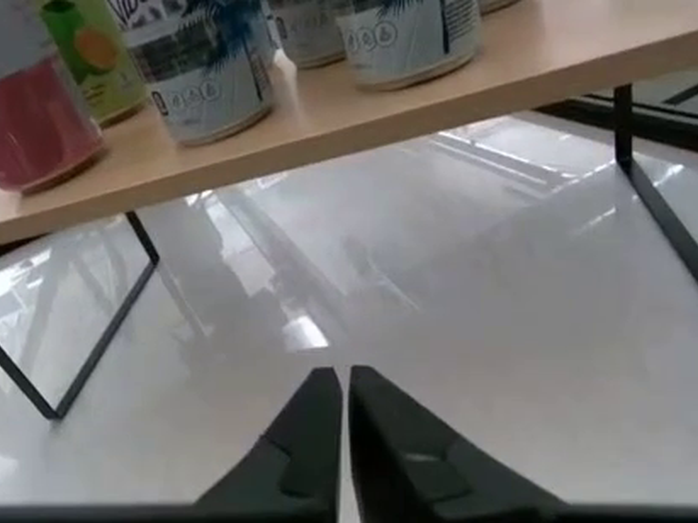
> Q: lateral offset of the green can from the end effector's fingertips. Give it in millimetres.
142 millimeters to the left
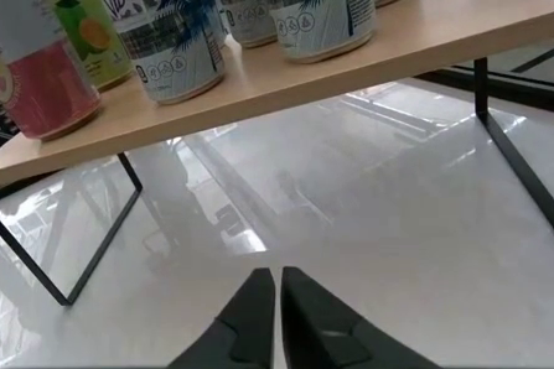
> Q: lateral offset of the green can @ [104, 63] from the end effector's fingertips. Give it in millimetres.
132 millimeters to the left
